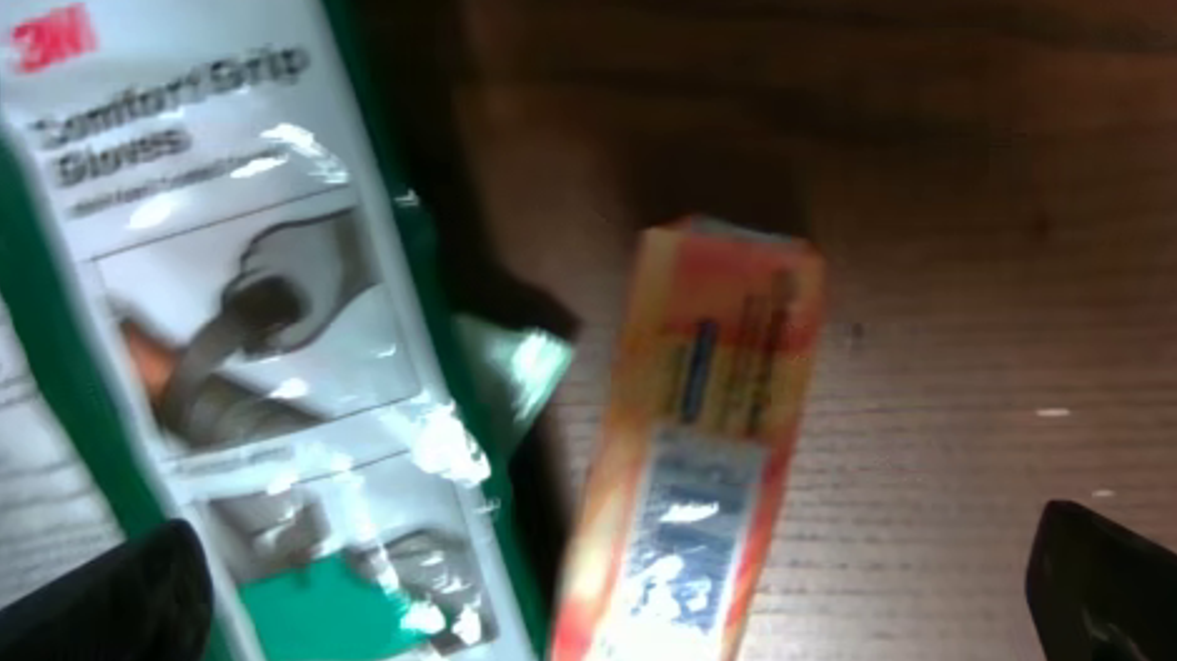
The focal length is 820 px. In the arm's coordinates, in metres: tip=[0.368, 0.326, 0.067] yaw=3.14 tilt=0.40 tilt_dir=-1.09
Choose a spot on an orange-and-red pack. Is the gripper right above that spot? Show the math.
Orange-and-red pack: pixel (724, 309)
Spot straight below the gripper: (631, 524)
Gap right in the picture ≈ 0.013 m
Gap up in the picture ≈ 0.031 m
Picture right, in the arm's axes = (cos(yaw), sin(yaw)) = (cos(3.14), sin(3.14)) = (-1.000, 0.002)
Picture up, in the arm's axes = (-sin(yaw), cos(yaw)) = (-0.002, -1.000)
Move = gap right · picture right + gap up · picture up = 0.013 · (-1.000, 0.002) + 0.031 · (-0.002, -1.000) = (-0.013, -0.031) m
Target = tip + move = (0.368, 0.326) + (-0.013, -0.031) = (0.355, 0.295) m
Length of the move = √((-0.013)² + (-0.031)²) = 0.034 m
Lined up (within 0.02 m)? 0.034 ≥ 0.02, so no
